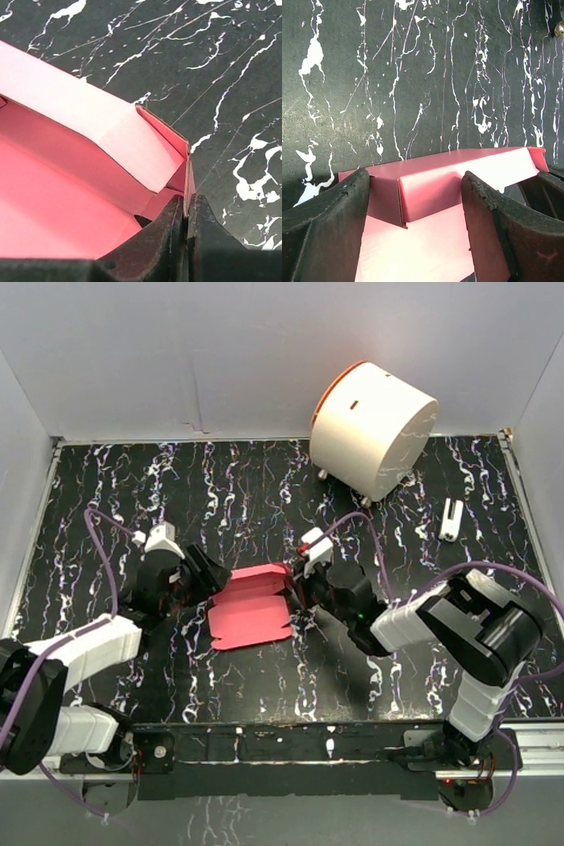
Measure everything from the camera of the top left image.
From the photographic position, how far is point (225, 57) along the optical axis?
0.231 m

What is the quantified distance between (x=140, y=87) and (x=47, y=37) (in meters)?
0.085

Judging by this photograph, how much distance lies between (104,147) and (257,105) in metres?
0.126

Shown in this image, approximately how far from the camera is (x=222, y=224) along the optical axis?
18.2 cm

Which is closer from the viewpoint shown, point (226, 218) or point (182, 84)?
point (226, 218)

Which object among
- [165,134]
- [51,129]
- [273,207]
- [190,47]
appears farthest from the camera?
[190,47]

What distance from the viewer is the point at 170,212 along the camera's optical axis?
119 millimetres

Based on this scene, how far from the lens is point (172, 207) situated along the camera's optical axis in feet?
0.401

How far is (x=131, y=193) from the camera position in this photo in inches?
7.71

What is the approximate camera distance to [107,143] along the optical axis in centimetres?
12.2

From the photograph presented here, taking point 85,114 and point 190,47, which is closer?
point 85,114

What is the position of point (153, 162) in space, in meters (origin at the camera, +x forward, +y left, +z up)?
(0.124, -0.005, -0.008)

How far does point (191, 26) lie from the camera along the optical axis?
9.78 inches

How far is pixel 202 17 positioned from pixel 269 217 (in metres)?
0.152

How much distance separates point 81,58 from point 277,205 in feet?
0.542

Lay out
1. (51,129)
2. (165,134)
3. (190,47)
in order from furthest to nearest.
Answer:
1. (190,47)
2. (51,129)
3. (165,134)

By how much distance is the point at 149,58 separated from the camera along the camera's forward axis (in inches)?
9.55

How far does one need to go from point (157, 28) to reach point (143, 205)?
0.433ft

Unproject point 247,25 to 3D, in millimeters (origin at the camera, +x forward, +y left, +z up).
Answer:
(240, -76, 82)

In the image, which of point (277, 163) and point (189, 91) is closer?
point (277, 163)

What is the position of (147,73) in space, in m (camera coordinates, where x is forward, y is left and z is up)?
(0.237, -0.006, 0.045)

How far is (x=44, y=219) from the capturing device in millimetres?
200

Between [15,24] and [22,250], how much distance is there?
171mm
